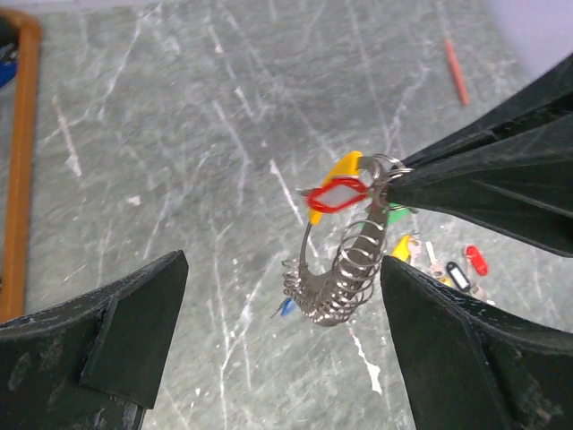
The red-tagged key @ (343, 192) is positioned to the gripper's right.
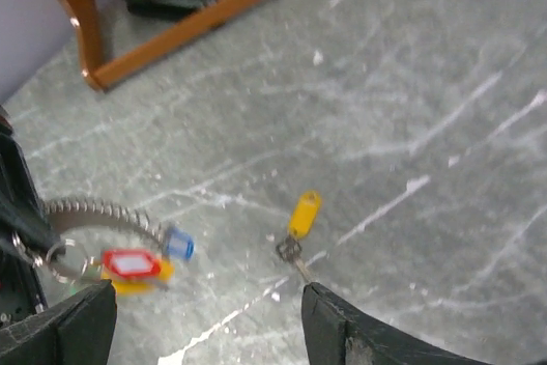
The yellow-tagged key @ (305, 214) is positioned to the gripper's right.
